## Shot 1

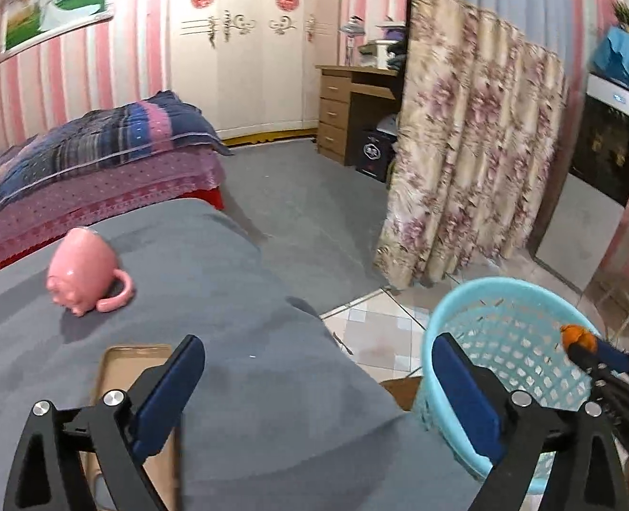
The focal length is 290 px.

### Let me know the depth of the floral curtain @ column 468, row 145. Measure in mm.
approximately 710 millimetres

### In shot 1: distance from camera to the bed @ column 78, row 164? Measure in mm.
approximately 797 millimetres

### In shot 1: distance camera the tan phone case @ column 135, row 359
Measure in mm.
approximately 204 millimetres

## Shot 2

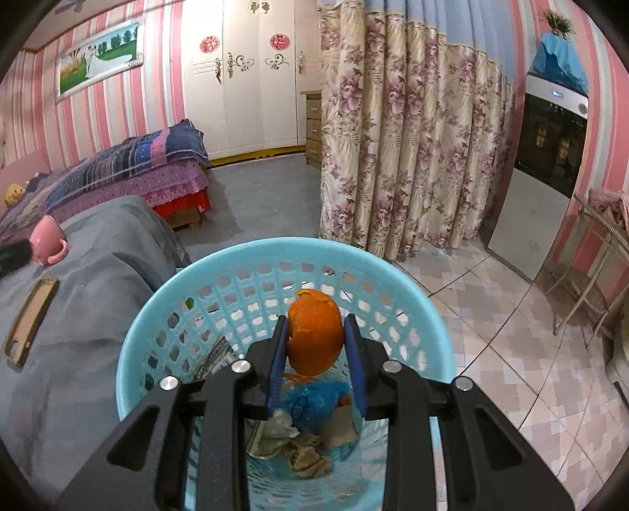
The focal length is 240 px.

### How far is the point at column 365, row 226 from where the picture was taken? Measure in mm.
approximately 824 millimetres

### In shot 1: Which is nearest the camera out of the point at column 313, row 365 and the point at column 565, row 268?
the point at column 313, row 365

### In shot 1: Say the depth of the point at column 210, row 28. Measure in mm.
approximately 1734 millimetres

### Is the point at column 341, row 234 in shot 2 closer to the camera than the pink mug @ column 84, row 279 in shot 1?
no

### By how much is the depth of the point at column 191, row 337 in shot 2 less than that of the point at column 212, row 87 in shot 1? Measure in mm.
1833 millimetres

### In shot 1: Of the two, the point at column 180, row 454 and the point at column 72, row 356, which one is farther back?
the point at column 72, row 356

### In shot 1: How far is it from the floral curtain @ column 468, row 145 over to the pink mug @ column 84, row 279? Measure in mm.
approximately 890 millimetres

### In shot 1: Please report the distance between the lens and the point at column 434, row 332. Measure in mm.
approximately 241 millimetres

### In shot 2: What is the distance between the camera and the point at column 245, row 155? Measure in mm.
approximately 2426 millimetres

